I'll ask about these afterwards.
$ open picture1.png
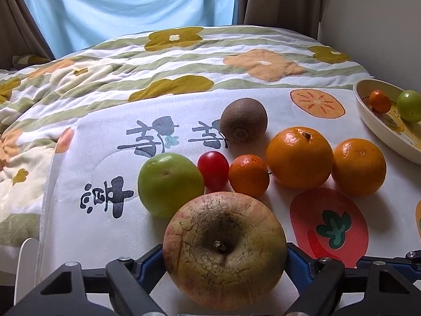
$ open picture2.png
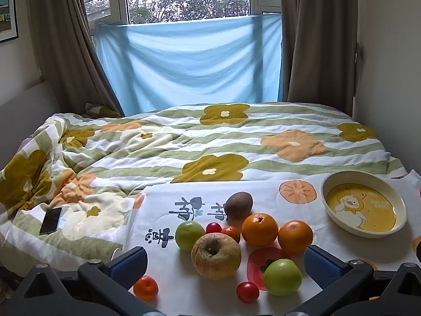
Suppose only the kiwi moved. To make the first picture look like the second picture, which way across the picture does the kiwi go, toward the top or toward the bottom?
Toward the bottom
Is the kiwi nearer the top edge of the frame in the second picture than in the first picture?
No
